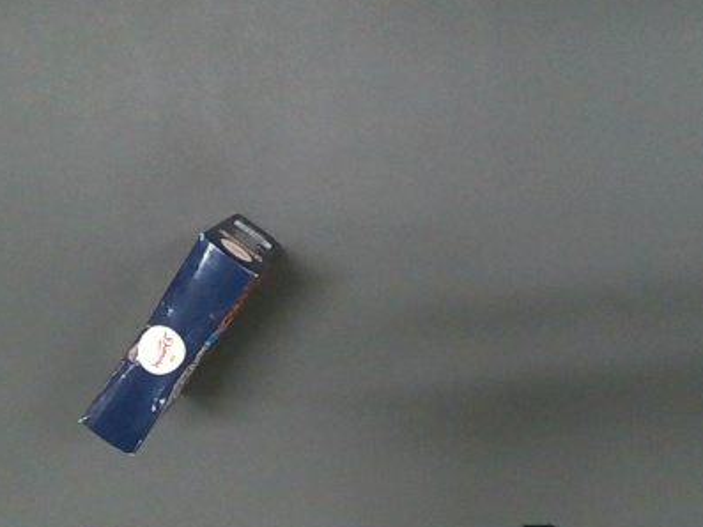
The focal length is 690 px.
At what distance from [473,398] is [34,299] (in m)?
0.349

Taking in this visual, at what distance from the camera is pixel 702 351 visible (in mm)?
529

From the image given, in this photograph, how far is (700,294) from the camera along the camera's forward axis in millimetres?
520

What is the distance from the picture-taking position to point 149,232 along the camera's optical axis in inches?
20.31

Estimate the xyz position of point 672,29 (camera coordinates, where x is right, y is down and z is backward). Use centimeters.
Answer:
(22.2, -16.2, -47.9)

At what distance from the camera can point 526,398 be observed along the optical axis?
21.24 inches

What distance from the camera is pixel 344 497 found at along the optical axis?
1.836ft

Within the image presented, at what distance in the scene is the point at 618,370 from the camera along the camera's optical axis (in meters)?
0.534

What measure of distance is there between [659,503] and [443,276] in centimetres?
27.1

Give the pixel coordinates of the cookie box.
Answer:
[181, 336]

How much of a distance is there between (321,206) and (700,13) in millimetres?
294

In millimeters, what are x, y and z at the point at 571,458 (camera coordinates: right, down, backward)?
(180, 161, -550)

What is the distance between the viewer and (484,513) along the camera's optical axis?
1.839ft

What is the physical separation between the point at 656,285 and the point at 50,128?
1.513ft

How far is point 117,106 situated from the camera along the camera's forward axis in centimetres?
49.6
